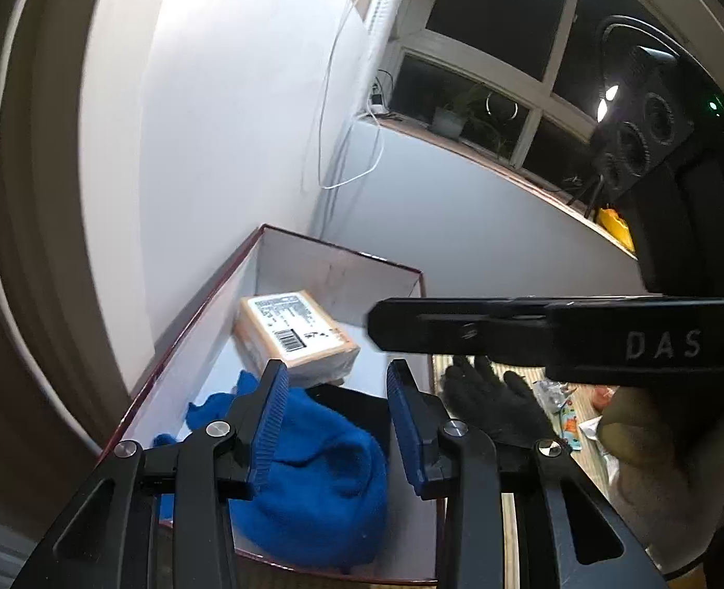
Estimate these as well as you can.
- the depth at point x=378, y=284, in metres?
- 0.353 m
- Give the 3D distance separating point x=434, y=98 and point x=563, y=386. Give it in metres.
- 1.237 m
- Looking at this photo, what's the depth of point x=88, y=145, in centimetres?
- 6.5 cm
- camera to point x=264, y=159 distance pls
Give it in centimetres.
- 26.4 cm
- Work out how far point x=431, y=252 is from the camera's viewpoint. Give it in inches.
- 30.1 in
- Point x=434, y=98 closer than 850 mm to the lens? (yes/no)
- no
